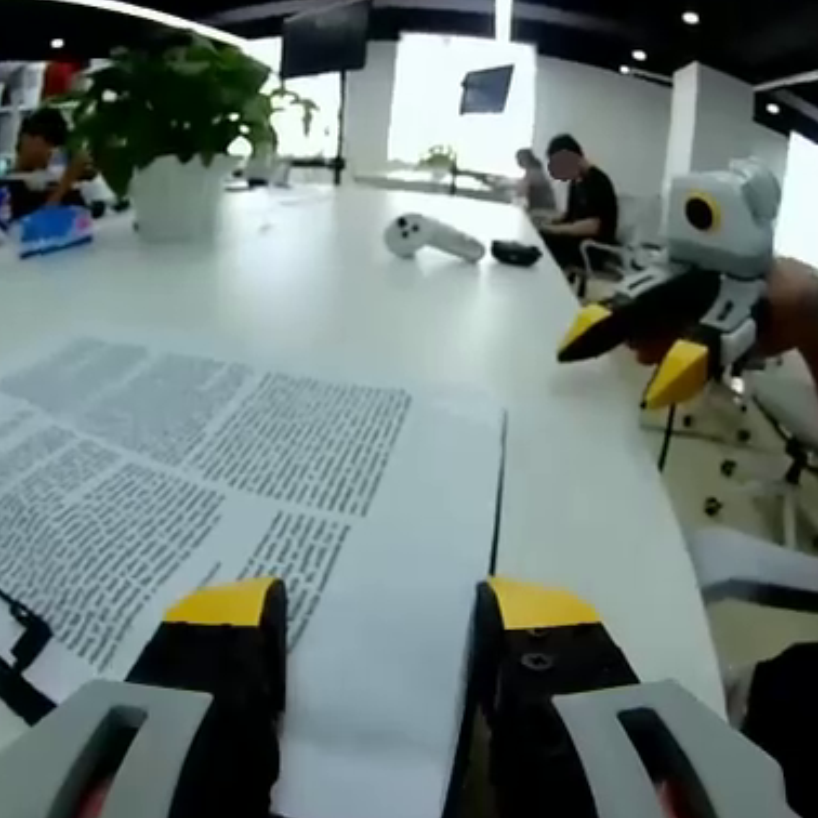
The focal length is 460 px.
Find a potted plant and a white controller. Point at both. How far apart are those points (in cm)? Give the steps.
Potted plant: pixel (159, 113), depth ≈ 46.8 cm
White controller: pixel (407, 232), depth ≈ 56.3 cm
Difference in the image plane ≈ 36.0 cm
Depth difference = 56.3 - 46.8 = 9.5 cm
Distance = sqrt(difference in the image plane^2 + depth difference^2) = sqrt(36.0^2 + 9.5^2) = 37.2 cm
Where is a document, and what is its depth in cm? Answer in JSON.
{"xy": [120, 470], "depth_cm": 15.9}
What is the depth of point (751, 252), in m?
0.205
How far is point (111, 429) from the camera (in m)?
0.181
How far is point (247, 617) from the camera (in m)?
0.088
